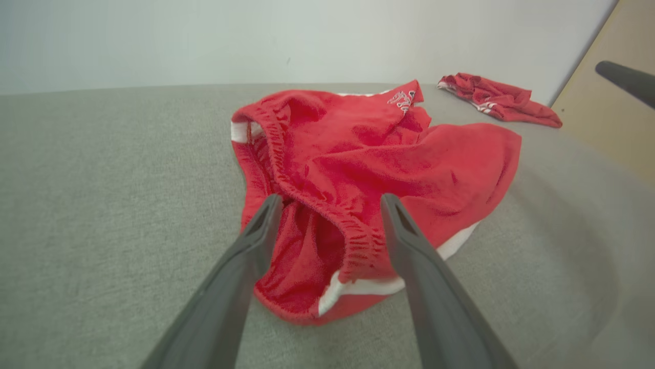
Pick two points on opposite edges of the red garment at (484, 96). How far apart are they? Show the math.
Physical size ≈ 24.5 cm
Edge pixels: (438, 83), (558, 117)
Size in the image = √((558 − 438)² + (117 − 83)²) = 125 px
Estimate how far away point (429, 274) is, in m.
0.071
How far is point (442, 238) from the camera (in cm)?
19.4
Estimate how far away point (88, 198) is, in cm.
17.3
